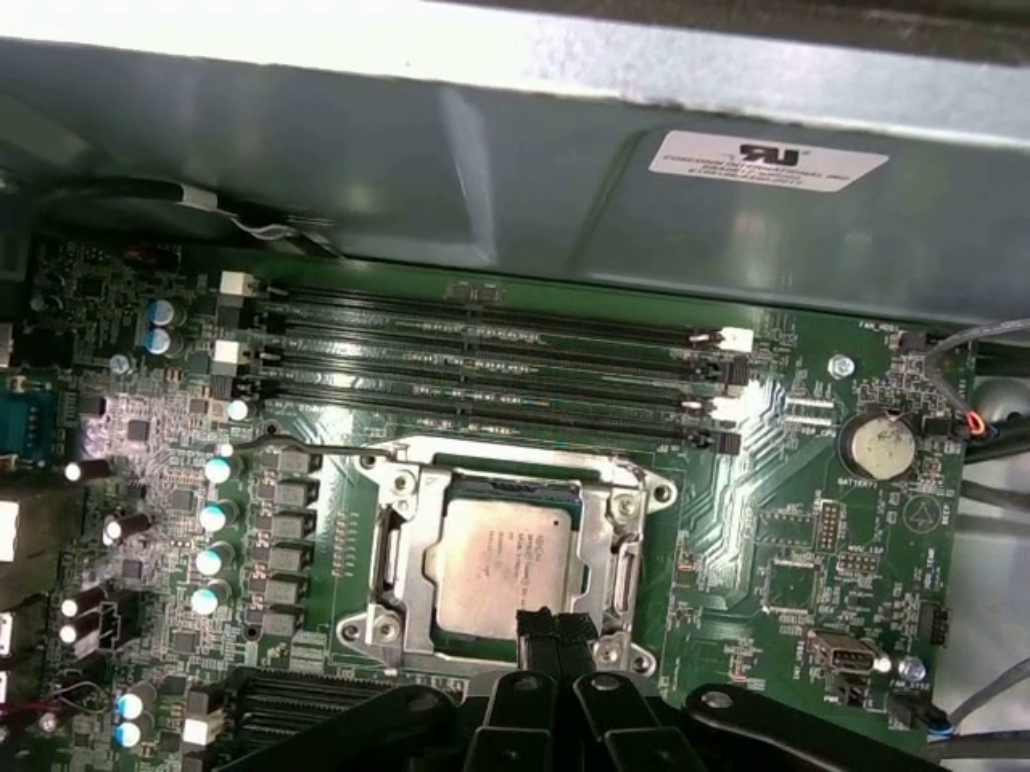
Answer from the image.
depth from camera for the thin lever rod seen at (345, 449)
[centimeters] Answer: Around 19.0 cm.
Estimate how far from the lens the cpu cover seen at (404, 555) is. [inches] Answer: Roughly 7.7 in.
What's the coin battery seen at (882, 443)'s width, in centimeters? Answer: It measures about 2.3 cm.
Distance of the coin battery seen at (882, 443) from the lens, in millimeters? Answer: It's about 197 mm away.
